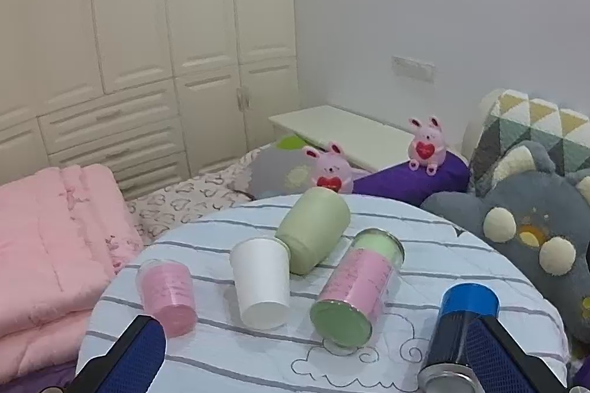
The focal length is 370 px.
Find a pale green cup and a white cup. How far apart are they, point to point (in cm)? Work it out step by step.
Pale green cup: pixel (315, 223), depth ≈ 45.6 cm
White cup: pixel (260, 260), depth ≈ 39.2 cm
Gap across the image ≈ 7.3 cm
Depth gap = 45.6 - 39.2 = 6.4 cm
Total distance = √(gap across the image² + depth gap²) = √(7.3² + 6.4²) = 9.7 cm
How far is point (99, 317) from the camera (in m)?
0.390
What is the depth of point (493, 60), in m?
1.120
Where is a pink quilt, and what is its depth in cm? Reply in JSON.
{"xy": [66, 228], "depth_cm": 89.2}
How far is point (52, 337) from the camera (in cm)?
64.7
